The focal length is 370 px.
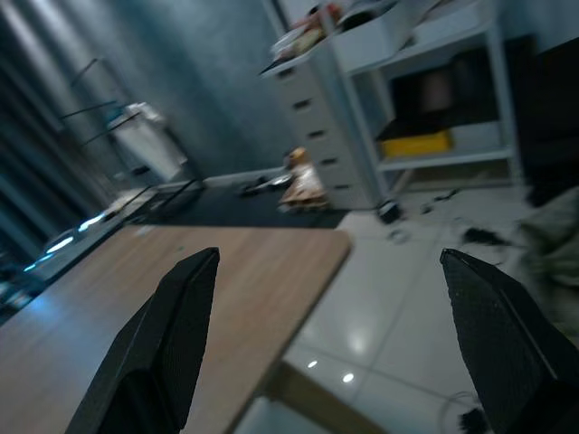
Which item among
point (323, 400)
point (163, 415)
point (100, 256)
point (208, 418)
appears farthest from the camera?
point (100, 256)

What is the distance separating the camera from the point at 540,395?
65 mm

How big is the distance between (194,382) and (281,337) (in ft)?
0.810

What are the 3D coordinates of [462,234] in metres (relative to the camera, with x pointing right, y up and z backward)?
(0.595, -0.074, -1.260)

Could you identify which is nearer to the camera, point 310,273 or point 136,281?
point 310,273

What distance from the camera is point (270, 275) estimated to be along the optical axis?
1.306 feet

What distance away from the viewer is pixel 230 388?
30.1 centimetres

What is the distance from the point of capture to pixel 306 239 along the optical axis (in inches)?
16.54

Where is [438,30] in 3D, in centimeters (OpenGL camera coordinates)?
(43.3, 53.6, -106.5)

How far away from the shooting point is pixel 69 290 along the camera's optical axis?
0.680 metres

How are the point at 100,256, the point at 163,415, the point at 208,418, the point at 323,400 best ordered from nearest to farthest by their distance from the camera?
the point at 163,415
the point at 208,418
the point at 323,400
the point at 100,256

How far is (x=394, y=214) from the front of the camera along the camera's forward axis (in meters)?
1.490

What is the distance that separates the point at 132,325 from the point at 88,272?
2.434 feet

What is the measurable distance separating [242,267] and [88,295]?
0.345 meters

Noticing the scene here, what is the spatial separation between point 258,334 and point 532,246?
44.6 cm

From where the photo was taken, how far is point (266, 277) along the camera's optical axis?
1.311 ft

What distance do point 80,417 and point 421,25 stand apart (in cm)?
126.8

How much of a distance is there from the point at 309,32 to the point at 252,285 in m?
1.207

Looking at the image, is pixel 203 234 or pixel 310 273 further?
pixel 203 234

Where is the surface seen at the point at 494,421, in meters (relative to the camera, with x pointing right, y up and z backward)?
(0.044, -0.045, -0.078)

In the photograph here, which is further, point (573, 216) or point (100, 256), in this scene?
point (100, 256)

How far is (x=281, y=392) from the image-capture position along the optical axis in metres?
0.419

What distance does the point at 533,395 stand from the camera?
2.59 inches
